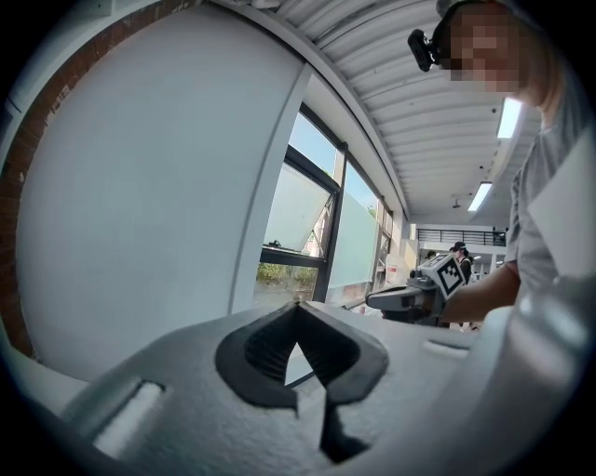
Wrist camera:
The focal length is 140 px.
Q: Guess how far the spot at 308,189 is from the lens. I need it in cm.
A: 131.7 centimeters
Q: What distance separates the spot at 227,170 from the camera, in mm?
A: 514 millimeters
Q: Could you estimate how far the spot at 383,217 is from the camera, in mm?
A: 2661 millimeters
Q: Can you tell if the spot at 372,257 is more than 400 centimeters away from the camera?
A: no
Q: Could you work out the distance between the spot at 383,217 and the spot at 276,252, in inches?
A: 102.9 inches
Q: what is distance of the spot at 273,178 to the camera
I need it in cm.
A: 64.9 centimeters
